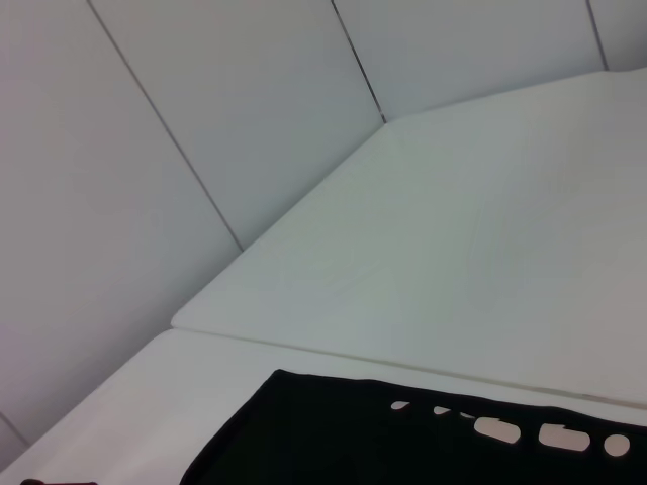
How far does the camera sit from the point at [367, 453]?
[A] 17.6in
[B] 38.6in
[A]
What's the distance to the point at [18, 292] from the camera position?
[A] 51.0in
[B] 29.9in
[B]
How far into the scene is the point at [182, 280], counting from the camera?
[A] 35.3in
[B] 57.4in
[A]
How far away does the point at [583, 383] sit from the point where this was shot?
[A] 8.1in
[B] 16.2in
[B]
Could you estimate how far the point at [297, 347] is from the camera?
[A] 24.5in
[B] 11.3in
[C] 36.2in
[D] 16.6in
[A]
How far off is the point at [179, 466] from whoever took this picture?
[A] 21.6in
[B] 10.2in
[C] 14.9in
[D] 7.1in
[A]
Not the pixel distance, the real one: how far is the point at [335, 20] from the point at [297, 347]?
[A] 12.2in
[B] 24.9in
[B]
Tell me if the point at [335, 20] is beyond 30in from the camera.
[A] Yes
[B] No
[A]
